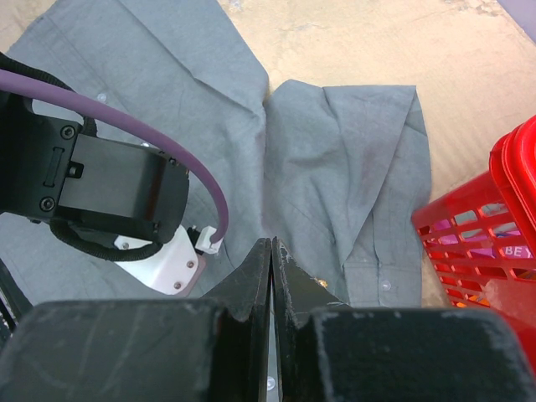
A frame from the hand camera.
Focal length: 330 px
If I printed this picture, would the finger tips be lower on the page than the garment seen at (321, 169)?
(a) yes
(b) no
a
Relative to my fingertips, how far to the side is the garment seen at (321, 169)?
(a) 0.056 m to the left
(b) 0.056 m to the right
b
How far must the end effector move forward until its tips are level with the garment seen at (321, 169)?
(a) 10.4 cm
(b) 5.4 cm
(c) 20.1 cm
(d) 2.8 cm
c
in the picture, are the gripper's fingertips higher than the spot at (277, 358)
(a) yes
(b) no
a
